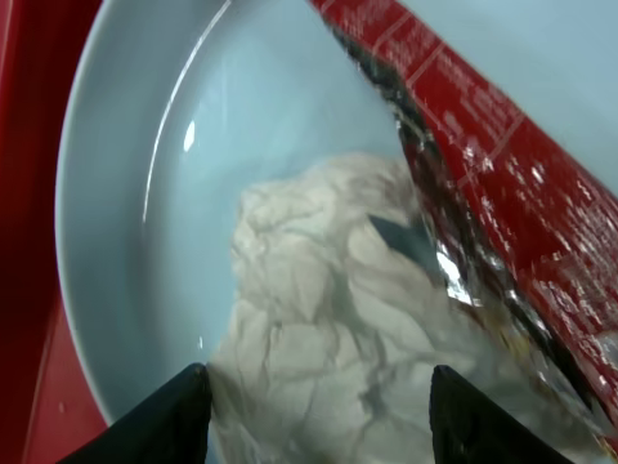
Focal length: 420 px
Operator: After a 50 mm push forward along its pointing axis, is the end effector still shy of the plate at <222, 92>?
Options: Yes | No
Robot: No
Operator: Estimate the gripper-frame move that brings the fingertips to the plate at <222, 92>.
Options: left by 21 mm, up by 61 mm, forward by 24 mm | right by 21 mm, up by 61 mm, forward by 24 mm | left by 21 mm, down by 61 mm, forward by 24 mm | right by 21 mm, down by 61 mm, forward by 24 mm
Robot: left by 21 mm, up by 61 mm, forward by 24 mm
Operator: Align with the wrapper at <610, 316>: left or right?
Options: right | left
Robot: right
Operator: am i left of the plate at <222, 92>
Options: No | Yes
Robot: No
